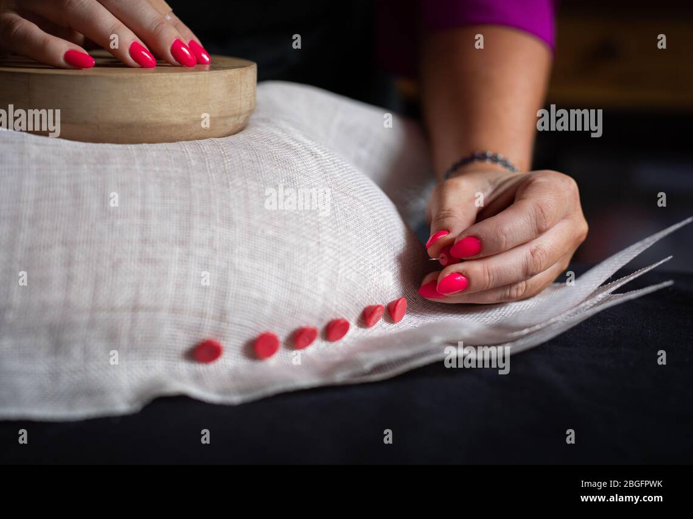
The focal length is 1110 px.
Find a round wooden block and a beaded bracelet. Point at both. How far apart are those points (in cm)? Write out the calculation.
Round wooden block: at (112, 98), depth ≈ 57.0 cm
Beaded bracelet: at (481, 158), depth ≈ 72.7 cm
Offset in the image plane ≈ 21.7 cm
Depth offset = 72.7 − 57.0 = 15.7 cm
Straight-line distance = √(offset in the image plane² + depth offset²) = √(21.7² + 15.7²) = 26.8 cm
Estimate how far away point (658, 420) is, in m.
0.523
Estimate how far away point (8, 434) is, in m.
0.512
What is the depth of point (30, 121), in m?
0.575
